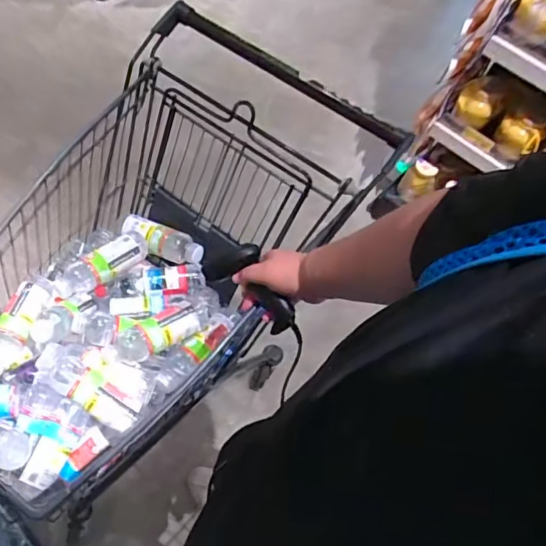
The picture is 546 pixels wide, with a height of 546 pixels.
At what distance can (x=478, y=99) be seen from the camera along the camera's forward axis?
1.582 meters

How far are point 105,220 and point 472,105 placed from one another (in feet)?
3.609

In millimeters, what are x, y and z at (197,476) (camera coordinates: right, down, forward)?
(-232, 606, 1403)

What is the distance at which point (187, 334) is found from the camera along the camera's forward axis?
89.1cm

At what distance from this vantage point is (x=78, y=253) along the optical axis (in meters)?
0.999

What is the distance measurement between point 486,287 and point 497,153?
147.5 cm

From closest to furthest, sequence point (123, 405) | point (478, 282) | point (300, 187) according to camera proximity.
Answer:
point (478, 282) < point (123, 405) < point (300, 187)

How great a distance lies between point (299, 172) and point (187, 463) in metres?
0.955

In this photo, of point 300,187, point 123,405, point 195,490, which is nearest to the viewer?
point 123,405

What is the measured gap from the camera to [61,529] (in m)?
1.192

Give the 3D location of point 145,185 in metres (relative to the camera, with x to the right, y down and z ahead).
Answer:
(-0.290, -0.189, 1.079)

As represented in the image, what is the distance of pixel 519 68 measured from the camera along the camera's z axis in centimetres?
147.5

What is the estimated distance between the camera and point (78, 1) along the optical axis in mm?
2378

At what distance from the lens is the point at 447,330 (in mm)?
293

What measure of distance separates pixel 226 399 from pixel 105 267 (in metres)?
0.758

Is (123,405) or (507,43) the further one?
(507,43)

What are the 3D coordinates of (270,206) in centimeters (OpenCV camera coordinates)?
(-1.8, -11.7, 95.0)

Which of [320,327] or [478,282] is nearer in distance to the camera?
[478,282]

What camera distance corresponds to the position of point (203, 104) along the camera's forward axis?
0.918 meters

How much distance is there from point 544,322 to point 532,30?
1.383 meters

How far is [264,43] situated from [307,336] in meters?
1.545

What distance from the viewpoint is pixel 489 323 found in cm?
28.0

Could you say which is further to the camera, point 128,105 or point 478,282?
point 128,105
